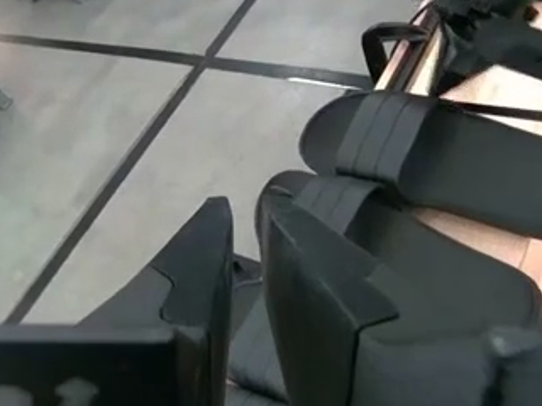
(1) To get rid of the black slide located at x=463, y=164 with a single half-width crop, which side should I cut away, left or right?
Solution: right
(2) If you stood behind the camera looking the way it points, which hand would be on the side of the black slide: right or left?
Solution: right
